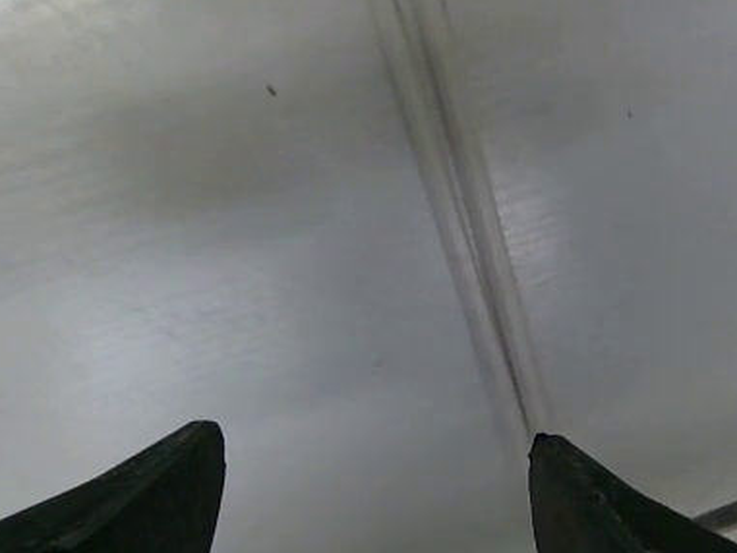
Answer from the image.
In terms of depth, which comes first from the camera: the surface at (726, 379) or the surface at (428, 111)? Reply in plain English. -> The surface at (428, 111) is nearer the lens.
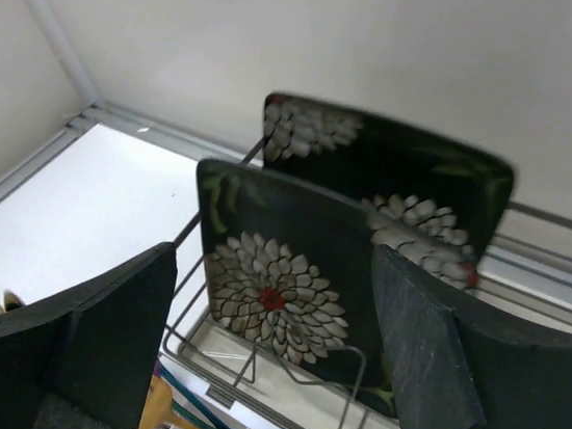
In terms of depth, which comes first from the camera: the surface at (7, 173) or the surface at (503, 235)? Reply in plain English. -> The surface at (503, 235) is nearer the lens.
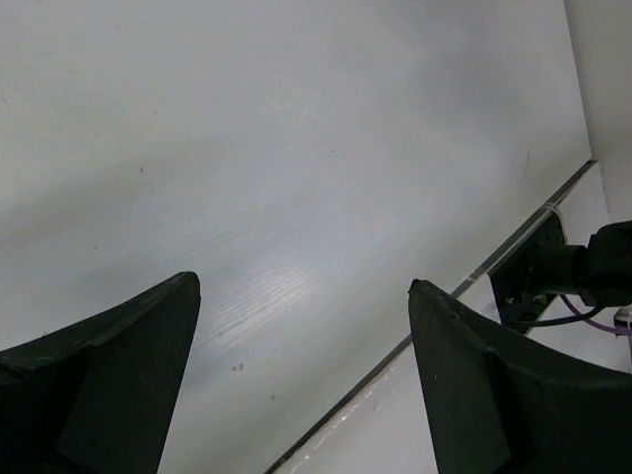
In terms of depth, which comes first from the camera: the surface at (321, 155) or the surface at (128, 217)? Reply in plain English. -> The surface at (128, 217) is nearer the lens.
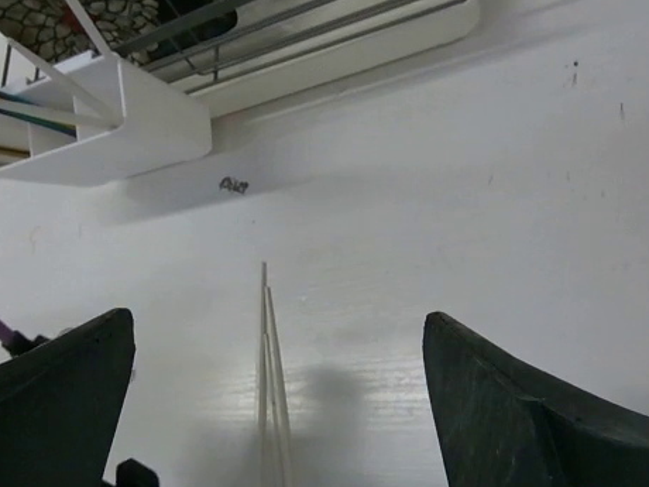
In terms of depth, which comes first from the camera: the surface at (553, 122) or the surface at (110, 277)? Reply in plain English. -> The surface at (553, 122) is nearer the lens.
